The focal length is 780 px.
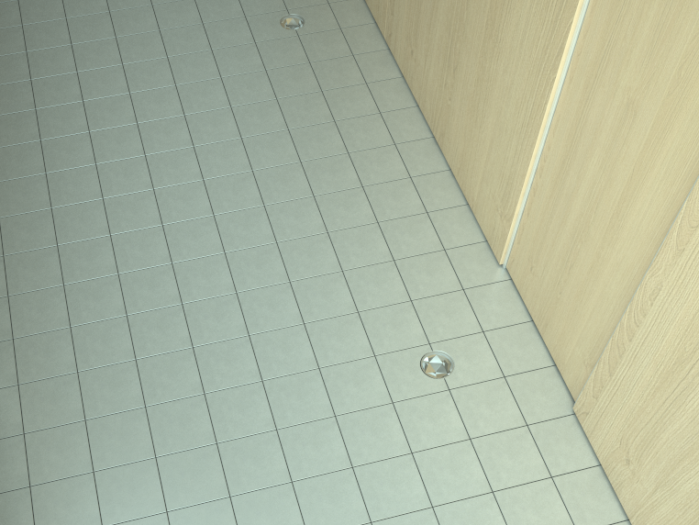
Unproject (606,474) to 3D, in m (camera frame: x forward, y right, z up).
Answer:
(3.90, 1.32, -1.06)

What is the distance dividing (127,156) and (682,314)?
365 centimetres

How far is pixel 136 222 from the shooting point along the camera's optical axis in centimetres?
501

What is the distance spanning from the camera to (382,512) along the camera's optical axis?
3721mm

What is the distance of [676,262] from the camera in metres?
3.22

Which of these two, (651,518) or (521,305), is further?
(521,305)

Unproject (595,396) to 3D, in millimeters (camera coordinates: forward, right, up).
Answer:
(3926, 1234, -660)

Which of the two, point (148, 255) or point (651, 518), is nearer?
point (651, 518)

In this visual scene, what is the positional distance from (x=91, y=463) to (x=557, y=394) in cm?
251

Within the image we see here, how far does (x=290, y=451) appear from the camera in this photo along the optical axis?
155 inches

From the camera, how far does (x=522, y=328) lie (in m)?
4.56

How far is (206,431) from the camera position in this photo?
3999 mm

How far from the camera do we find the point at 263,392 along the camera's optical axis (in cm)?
418

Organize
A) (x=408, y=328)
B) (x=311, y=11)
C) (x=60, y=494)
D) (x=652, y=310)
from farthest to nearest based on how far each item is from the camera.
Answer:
(x=311, y=11) → (x=408, y=328) → (x=60, y=494) → (x=652, y=310)

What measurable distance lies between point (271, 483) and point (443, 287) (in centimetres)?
163

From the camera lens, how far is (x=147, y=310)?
4.54 meters

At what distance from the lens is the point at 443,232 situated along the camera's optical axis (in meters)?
5.04

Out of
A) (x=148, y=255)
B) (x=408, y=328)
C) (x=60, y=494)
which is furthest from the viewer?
(x=148, y=255)

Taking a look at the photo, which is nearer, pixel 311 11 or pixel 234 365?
pixel 234 365

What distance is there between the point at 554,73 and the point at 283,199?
1.86 m

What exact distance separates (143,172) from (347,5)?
2.24 metres

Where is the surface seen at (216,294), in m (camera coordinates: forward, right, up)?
(4.64, -0.78, -0.18)

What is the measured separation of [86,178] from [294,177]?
1332 mm
